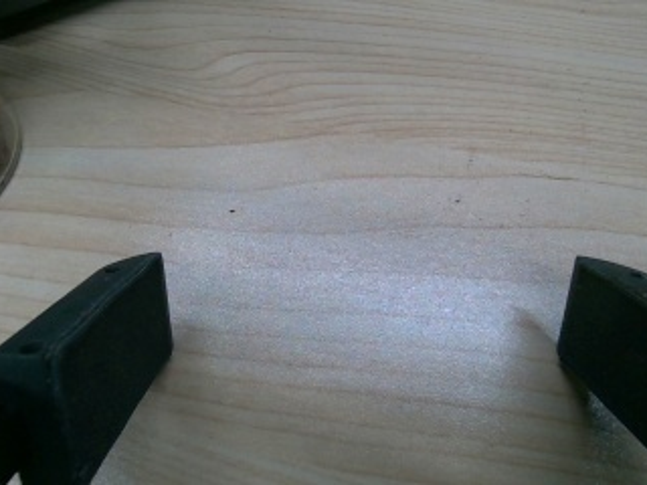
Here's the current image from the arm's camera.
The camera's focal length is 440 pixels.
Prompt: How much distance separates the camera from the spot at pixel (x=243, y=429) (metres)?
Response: around 0.119 m

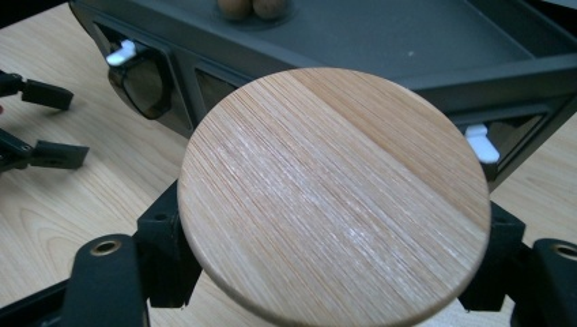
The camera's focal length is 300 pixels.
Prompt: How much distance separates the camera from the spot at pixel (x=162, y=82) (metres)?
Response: around 0.220 m

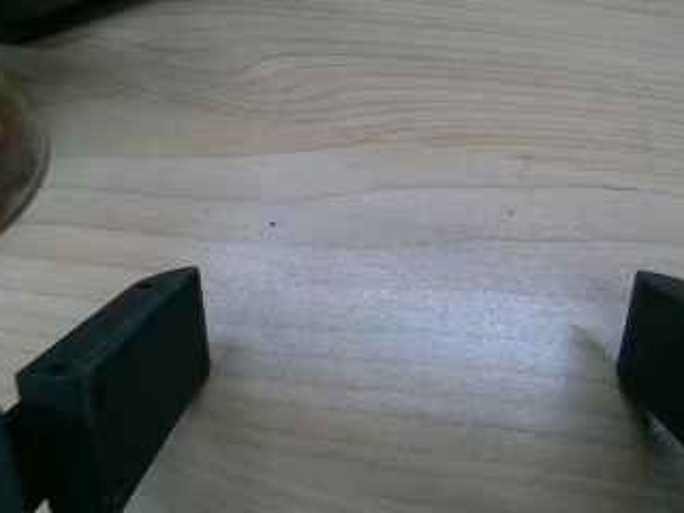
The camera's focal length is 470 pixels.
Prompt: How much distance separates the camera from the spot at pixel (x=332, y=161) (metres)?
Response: around 0.167 m

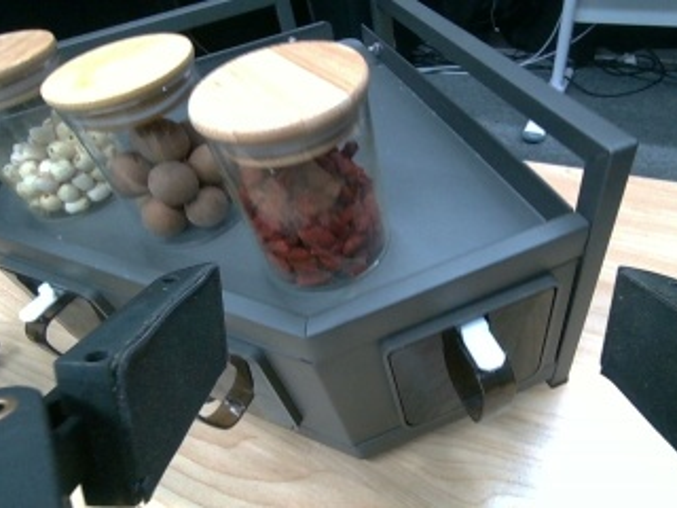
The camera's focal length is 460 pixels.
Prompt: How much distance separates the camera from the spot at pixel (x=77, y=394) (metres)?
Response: around 0.064 m

